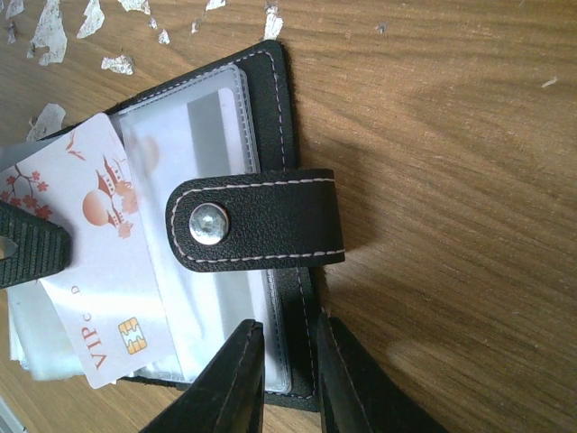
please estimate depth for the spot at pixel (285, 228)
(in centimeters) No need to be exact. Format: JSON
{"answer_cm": 8}
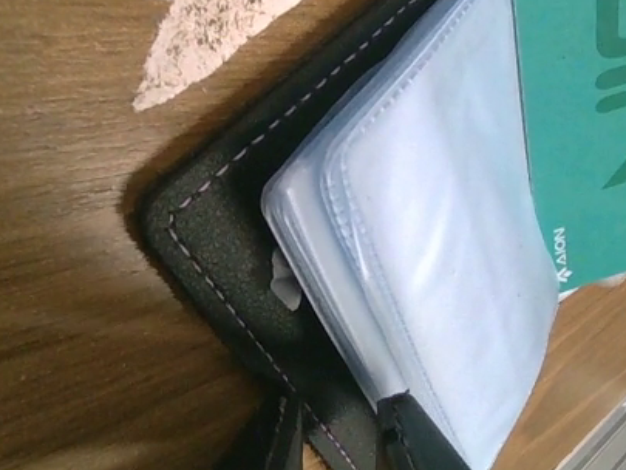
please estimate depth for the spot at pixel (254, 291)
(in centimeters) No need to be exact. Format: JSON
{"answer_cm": 8}
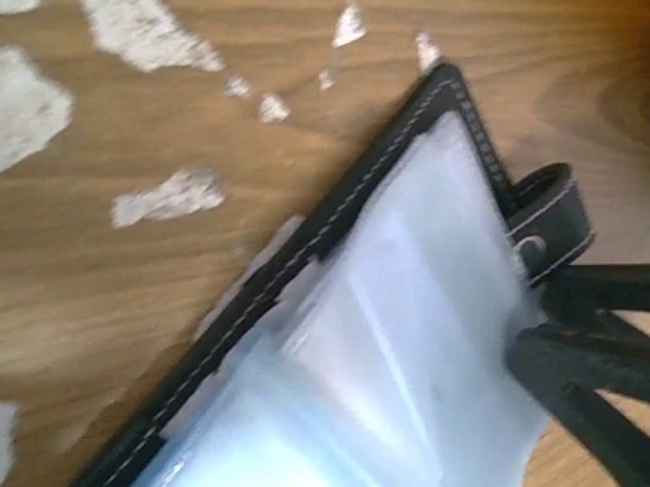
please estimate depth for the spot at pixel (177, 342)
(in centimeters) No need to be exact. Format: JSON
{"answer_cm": 11}
